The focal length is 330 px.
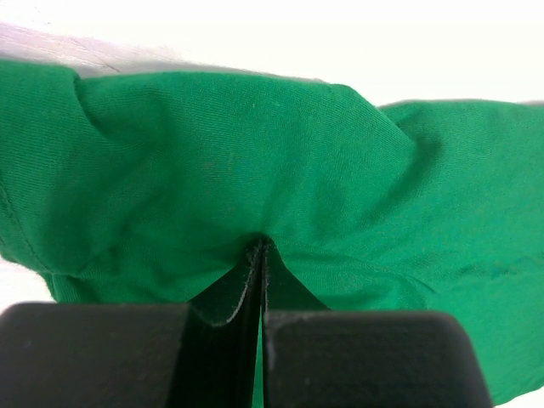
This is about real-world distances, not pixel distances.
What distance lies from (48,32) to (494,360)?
357 millimetres

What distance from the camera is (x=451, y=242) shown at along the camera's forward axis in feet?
0.616

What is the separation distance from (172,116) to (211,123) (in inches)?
0.51

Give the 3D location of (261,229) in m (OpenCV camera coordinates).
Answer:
(-0.007, 0.010, 0.148)

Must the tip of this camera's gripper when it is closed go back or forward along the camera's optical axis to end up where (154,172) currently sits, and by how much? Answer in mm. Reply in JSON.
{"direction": "back", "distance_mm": 25}

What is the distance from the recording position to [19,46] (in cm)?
9.2

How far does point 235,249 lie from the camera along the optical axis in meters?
0.151

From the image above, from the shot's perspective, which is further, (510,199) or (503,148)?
(510,199)

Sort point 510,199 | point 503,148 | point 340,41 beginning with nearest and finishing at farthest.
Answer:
point 340,41, point 503,148, point 510,199

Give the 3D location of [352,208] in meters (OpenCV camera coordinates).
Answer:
(0.034, 0.001, 0.152)

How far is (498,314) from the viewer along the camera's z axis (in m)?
0.242

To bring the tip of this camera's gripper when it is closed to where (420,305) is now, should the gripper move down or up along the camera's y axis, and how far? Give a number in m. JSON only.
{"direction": "down", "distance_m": 0.038}

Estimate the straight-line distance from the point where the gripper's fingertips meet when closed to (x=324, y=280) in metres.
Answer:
0.044

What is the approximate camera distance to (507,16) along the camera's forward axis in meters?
0.130

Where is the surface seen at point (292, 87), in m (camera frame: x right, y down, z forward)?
(0.006, -0.043, 0.120)

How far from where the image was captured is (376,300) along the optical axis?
193 mm

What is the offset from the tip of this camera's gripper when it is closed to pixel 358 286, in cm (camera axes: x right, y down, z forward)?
(5.3, 2.0, 3.6)

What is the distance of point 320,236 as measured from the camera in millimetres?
157

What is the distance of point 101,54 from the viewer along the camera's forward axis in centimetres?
9.8

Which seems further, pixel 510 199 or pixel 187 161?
pixel 510 199

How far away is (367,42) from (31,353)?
0.128 meters

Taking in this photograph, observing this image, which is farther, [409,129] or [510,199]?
[510,199]

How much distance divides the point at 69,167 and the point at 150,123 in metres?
0.031

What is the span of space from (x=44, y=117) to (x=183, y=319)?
100mm

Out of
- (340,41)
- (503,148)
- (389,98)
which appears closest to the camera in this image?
(340,41)

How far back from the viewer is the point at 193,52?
0.103 meters

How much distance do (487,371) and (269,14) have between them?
0.329 meters
